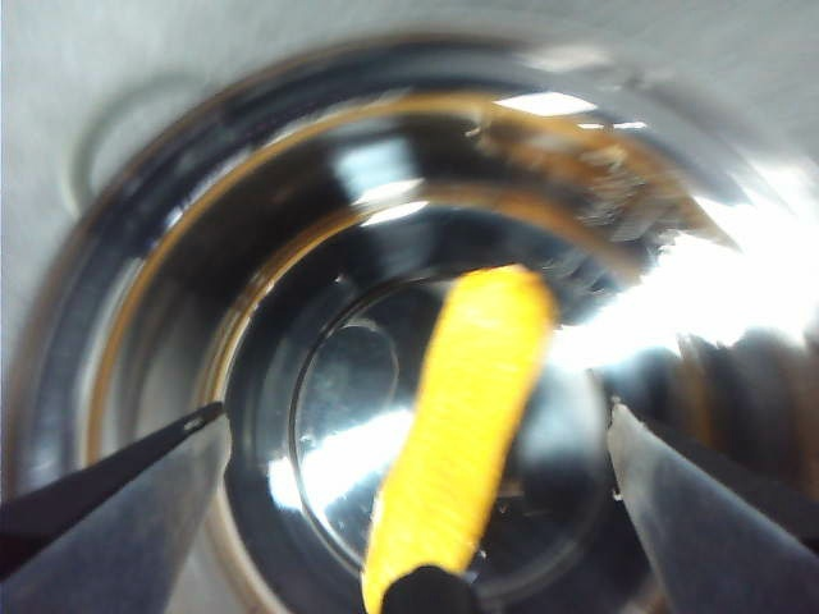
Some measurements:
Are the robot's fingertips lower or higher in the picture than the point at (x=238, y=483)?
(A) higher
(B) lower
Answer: A
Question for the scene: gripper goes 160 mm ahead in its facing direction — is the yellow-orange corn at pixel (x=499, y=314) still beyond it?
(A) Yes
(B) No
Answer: B
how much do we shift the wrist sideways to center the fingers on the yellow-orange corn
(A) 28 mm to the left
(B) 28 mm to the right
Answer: B
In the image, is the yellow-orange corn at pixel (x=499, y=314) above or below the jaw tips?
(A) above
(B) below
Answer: A
